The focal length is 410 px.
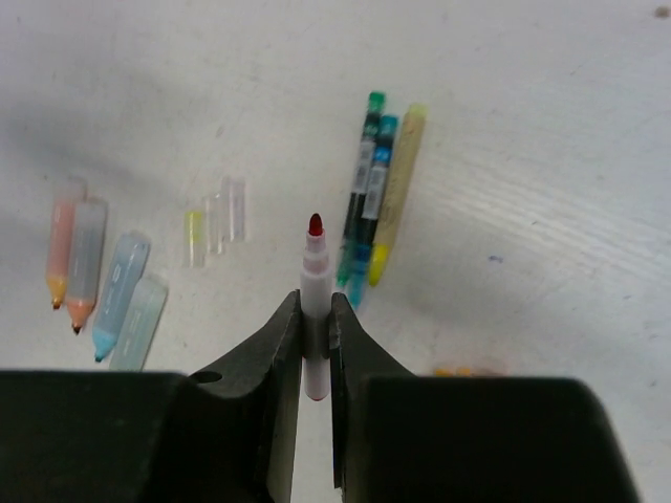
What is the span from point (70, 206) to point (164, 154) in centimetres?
9.0

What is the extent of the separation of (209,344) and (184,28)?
223 mm

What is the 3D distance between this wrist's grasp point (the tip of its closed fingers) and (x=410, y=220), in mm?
109

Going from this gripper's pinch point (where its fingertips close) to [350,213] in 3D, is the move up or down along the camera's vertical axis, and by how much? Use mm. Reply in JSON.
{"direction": "up", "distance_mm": 43}

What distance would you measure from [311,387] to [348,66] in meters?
0.191

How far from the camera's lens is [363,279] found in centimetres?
24.3

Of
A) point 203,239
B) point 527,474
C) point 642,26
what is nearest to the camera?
point 527,474

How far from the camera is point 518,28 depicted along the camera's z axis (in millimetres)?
216

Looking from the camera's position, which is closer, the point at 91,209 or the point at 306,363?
the point at 306,363

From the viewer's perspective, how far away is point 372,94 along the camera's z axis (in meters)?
0.236

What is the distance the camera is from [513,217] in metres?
0.221

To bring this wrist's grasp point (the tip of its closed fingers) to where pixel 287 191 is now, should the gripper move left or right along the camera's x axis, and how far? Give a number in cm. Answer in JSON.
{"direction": "left", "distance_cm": 2.5}

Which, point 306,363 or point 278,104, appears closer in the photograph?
point 306,363

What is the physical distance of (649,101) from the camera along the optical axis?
198mm

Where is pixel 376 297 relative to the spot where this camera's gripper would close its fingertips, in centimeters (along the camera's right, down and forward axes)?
(3.1, 0.7, 9.8)

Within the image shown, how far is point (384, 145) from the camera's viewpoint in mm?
235

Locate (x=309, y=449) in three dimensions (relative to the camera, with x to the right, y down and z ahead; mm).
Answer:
(-17, 124, 266)

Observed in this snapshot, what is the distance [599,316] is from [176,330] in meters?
0.267

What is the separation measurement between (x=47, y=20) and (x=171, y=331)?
0.272 m

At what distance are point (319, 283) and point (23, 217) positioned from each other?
35.4 cm

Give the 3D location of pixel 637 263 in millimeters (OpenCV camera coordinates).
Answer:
(150, 3, 202)

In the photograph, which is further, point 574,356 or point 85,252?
point 85,252

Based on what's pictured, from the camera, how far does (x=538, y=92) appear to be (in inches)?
8.43

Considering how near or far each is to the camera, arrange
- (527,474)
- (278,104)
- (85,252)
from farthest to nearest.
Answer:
(85,252)
(278,104)
(527,474)

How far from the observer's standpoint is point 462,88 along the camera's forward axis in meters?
0.226

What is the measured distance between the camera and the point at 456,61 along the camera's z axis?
8.93 inches

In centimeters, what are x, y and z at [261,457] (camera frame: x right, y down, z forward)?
(-1.2, 3.2, 6.6)
